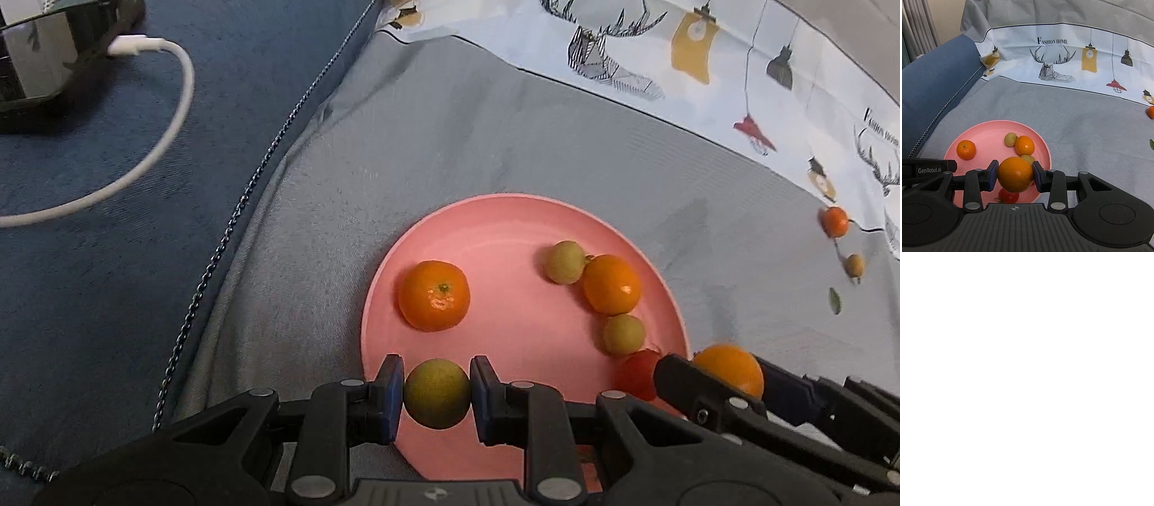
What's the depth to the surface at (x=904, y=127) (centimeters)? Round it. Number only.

22

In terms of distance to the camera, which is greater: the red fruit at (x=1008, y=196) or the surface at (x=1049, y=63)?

surface at (x=1049, y=63)

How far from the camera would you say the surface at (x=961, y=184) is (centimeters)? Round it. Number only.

8

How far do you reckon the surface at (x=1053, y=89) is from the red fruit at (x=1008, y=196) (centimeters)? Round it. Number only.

33

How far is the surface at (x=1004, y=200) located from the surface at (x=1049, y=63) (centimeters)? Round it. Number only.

49

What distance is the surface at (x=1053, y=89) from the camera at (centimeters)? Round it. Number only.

43

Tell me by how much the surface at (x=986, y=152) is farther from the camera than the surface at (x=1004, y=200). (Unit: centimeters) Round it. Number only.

8

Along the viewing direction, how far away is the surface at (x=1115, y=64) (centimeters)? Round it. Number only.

46

